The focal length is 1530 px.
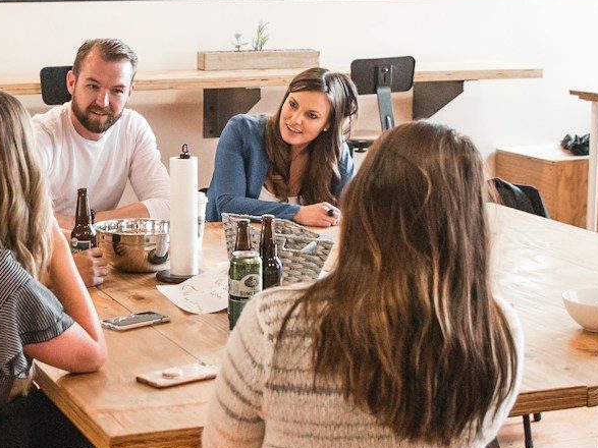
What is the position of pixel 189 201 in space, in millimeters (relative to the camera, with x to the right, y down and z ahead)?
(-214, -45, 3014)

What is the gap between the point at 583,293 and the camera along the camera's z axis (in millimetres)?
2750

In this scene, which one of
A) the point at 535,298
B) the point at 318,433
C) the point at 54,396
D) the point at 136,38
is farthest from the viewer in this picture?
the point at 136,38

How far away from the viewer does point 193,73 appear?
17.5 feet

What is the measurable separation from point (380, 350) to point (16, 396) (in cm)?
86

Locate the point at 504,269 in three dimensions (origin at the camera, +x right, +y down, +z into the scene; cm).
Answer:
(42, 9, 325)

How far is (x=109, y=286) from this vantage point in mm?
3061

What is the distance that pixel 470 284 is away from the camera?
1.92 m

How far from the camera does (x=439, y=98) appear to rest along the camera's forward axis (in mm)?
5827

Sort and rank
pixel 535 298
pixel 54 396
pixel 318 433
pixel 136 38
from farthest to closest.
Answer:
pixel 136 38 > pixel 535 298 > pixel 54 396 > pixel 318 433

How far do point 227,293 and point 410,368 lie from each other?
0.97 meters

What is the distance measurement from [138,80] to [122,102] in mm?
1140

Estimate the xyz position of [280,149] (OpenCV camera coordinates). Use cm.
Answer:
(-5, -18, 381)

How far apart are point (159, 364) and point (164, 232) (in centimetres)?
80

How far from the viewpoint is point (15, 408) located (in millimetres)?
2475

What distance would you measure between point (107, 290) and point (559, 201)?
3320 mm

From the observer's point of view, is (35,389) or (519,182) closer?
(35,389)

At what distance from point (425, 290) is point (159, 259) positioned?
141 cm

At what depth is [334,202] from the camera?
3.82m

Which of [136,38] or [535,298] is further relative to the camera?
[136,38]

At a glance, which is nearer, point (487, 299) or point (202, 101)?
point (487, 299)

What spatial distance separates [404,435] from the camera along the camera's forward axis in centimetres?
191

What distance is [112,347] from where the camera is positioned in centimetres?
253
